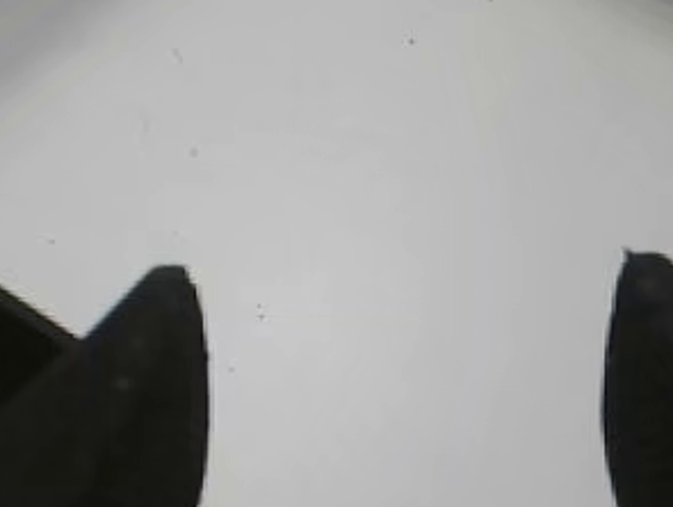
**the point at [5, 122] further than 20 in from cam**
No

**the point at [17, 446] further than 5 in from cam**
No

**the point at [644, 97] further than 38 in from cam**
No

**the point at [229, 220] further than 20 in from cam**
No

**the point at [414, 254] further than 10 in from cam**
Yes

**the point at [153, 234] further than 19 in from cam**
No

